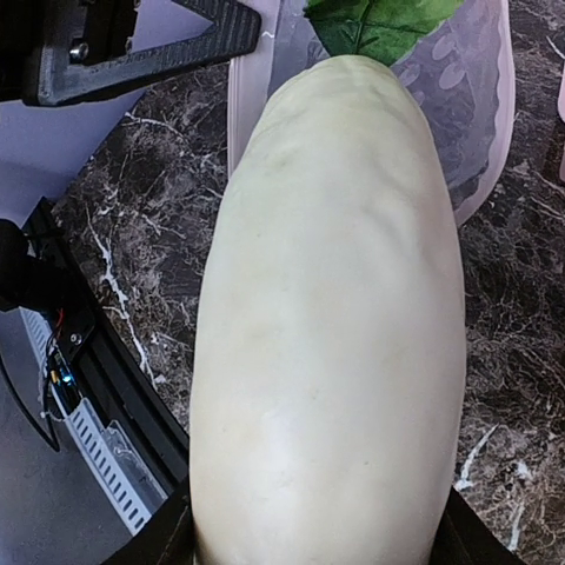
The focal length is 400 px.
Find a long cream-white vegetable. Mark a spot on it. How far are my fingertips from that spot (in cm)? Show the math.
Where the fingertips would meet: at (315, 487), depth ≈ 9.4 cm
Long cream-white vegetable: at (331, 361), depth ≈ 6.3 cm
Ahead = object depth − fingertip depth = 6.3 − 9.4 = -3.1 cm
Right of the fingertips ≈ 0.2 cm
Down from the fingertips ≈ -3.9 cm
Straight-line distance = √(ahead² + right² + down²) = √((-3.1)² + 0.2² + (-3.9)²) = 5.0 cm
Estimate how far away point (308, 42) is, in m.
0.131
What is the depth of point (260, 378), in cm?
6.5
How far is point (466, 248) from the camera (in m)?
0.295
